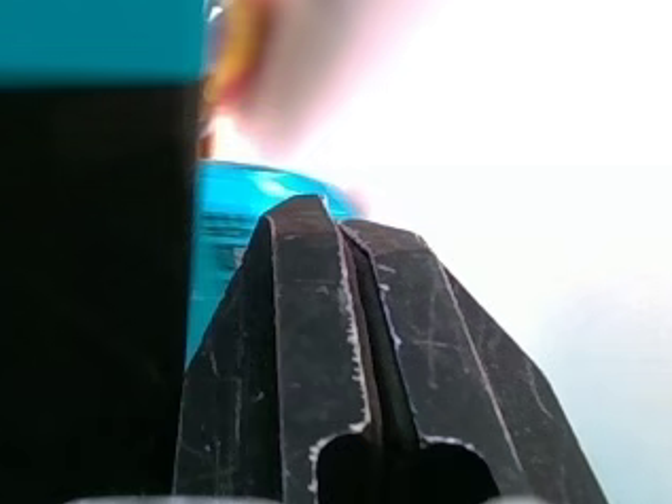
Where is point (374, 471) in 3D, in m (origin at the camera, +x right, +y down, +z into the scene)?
(0.003, 0.016, 0.063)

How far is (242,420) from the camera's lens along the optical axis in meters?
0.064

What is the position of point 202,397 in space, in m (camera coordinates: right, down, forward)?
(-0.011, 0.011, 0.067)

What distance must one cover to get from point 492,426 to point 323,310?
16mm

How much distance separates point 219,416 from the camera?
0.065 metres

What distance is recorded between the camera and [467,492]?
0.063 meters

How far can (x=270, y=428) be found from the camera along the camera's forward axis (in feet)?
0.208

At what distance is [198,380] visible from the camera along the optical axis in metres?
0.068

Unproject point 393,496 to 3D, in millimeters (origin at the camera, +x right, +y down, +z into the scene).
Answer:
(4, 18, 65)

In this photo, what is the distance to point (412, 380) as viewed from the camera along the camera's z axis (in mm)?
66

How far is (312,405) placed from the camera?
0.062 meters

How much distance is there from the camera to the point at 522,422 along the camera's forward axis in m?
0.066

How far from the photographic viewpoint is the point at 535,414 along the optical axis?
67mm

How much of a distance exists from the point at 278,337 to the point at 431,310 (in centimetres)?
1.4
